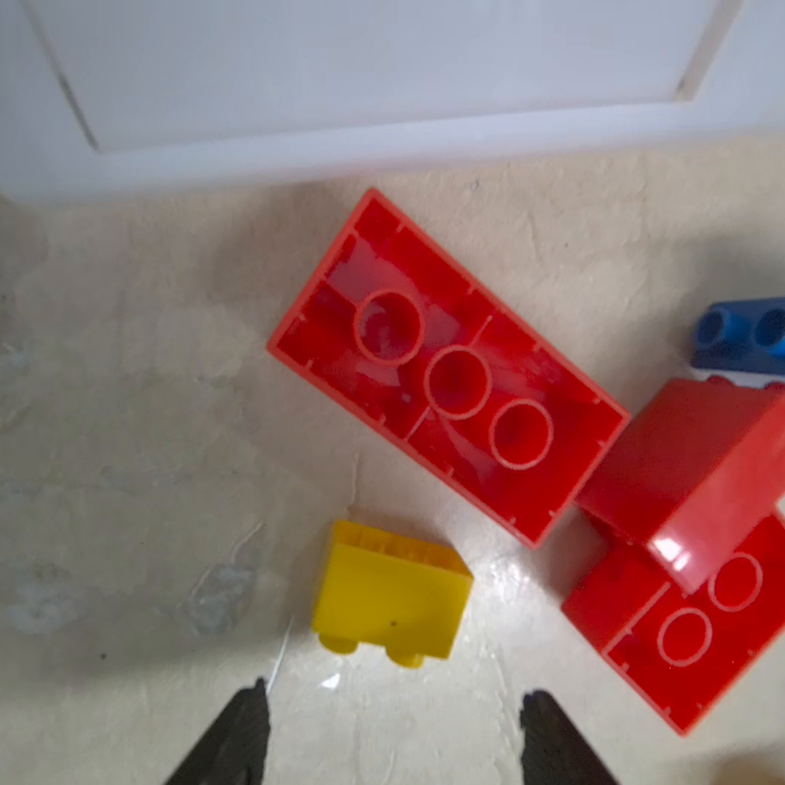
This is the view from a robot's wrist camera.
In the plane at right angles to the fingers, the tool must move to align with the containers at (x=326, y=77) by 0.9 centimeters left and 9.8 centimeters up.
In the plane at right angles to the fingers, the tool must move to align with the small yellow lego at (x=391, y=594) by 0.1 centimeters left and 1.1 centimeters up.
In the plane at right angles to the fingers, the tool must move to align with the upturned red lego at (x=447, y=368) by 1.1 centimeters right and 5.4 centimeters up.
